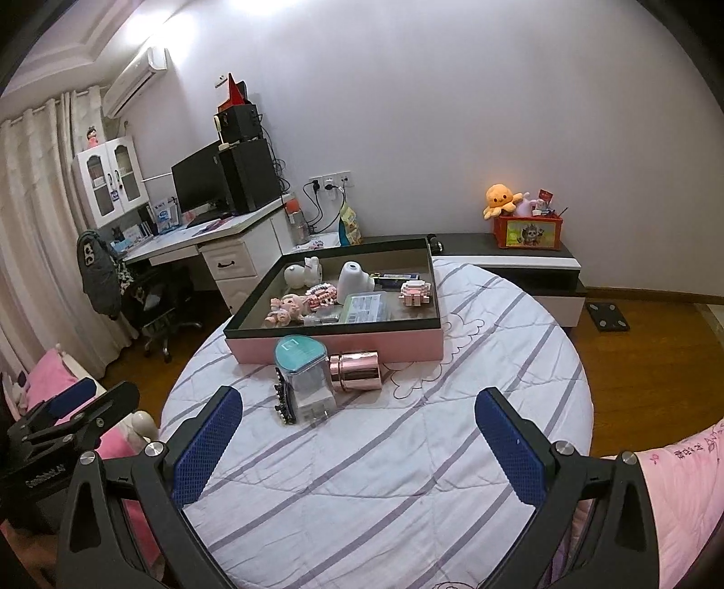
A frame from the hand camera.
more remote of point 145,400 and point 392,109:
point 145,400
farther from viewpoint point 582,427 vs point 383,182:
point 383,182
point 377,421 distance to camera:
26.0 centimeters
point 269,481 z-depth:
21.7 centimeters
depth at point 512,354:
28.5 centimeters
